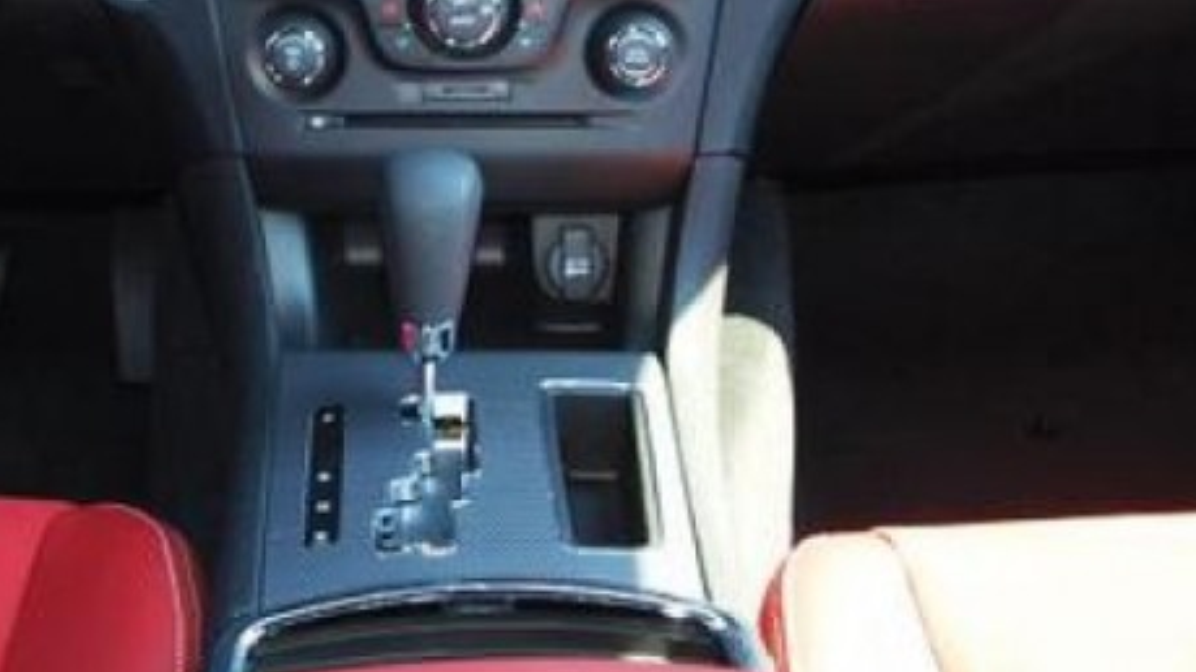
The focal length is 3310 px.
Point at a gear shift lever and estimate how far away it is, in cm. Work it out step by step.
Location: (431, 337)
Edge pixels: (426, 550), (436, 149)
Size in pixels = √((436 − 426)² + (550 − 149)²) = 401 px
Physical size ≈ 20.8 cm
Distance from the camera = focal length × physical size ÷ size in pixels = 3310 × 20.8 ÷ 401 = 171.7 cm
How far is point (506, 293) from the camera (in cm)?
190.3
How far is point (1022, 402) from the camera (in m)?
2.166
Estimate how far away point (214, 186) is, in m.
1.835
